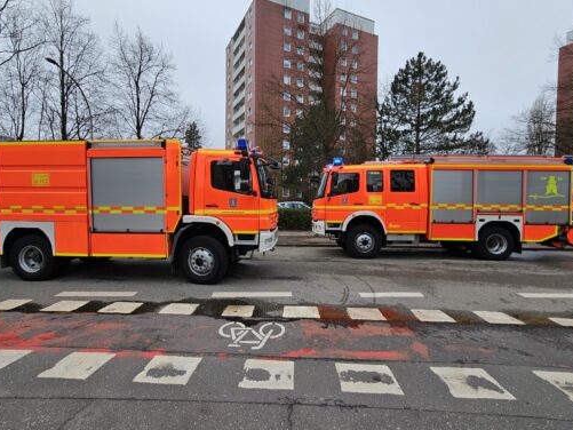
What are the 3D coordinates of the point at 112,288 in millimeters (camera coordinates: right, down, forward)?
(-3393, 1434, 7002)

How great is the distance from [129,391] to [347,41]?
936 inches

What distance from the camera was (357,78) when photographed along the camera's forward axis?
25.6 metres

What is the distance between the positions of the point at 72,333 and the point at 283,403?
3.13m

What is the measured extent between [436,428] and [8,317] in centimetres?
574

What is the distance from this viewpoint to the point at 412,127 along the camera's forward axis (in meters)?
31.1

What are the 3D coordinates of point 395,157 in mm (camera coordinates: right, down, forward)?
(3351, -1795, 11492)

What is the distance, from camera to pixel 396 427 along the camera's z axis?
2795 millimetres

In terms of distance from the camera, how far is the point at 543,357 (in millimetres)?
4198

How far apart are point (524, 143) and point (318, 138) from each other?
13142mm

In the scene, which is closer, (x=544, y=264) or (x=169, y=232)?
(x=169, y=232)

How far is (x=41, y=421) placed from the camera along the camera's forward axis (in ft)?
8.99

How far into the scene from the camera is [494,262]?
10558 millimetres

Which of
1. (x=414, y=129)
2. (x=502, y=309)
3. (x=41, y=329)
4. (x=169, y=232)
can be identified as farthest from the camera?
(x=414, y=129)

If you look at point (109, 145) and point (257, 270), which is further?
point (257, 270)

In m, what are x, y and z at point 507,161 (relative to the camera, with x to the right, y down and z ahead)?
(6.24, -1.51, 10.64)

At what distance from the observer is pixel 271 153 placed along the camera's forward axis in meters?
26.9

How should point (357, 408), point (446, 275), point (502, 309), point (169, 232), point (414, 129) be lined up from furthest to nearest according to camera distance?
point (414, 129) → point (446, 275) → point (169, 232) → point (502, 309) → point (357, 408)

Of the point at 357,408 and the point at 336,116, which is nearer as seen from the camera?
the point at 357,408

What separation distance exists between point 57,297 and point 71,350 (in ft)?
9.01

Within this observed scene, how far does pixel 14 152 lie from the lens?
23.6ft

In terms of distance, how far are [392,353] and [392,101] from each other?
30369 mm

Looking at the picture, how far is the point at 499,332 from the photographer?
5.01 meters
